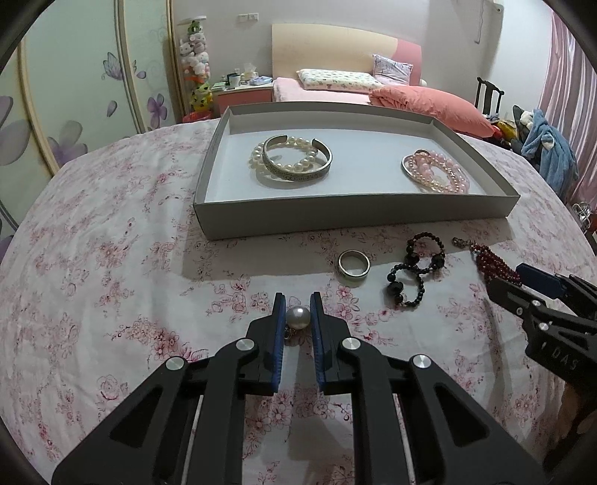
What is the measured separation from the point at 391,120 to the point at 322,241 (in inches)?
10.13

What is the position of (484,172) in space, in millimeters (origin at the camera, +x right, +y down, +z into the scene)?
(243, -90, 216)

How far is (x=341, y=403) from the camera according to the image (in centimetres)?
9.3

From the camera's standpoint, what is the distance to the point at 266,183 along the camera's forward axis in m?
0.20

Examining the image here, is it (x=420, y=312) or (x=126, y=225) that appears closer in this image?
(x=420, y=312)

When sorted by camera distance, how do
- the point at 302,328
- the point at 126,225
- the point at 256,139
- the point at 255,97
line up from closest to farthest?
the point at 302,328 < the point at 126,225 < the point at 256,139 < the point at 255,97

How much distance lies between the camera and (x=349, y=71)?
1.60 metres

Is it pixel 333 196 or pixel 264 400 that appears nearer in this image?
pixel 264 400

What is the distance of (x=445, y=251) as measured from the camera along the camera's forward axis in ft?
0.51

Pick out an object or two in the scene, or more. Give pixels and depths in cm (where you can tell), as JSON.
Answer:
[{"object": "grey tray", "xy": [335, 218], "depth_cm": 15.4}, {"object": "salmon pillow", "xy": [433, 105], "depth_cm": 89.8}, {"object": "pink flowered cloth", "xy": [112, 261], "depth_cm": 13.9}, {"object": "silver ring", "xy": [353, 262]}, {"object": "black bead bracelet", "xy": [418, 269]}]

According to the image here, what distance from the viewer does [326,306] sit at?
0.421 ft

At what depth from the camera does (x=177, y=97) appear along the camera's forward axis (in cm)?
155.8

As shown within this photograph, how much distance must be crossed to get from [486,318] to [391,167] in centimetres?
17.7

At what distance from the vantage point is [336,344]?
3.05 inches

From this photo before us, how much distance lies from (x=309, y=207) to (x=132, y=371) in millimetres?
151

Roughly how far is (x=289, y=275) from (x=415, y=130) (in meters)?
0.32

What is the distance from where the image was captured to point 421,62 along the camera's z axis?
153.0cm

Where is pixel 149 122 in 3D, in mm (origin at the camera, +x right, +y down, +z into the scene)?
(-1012, -817, 1168)
